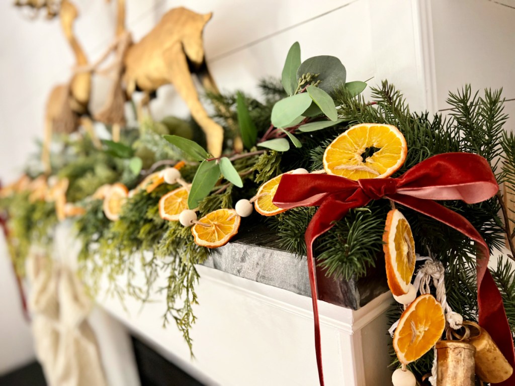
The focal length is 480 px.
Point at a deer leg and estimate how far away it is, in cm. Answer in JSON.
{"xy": [192, 98], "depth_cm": 70.5}
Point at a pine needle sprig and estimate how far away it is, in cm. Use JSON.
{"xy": [352, 243], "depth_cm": 39.1}
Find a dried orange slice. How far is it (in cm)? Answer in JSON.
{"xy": [399, 252], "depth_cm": 39.5}
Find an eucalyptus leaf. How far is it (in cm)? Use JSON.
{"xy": [245, 122], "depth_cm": 59.6}
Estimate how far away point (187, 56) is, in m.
0.722
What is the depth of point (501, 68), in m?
0.552
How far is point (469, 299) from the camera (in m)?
0.459
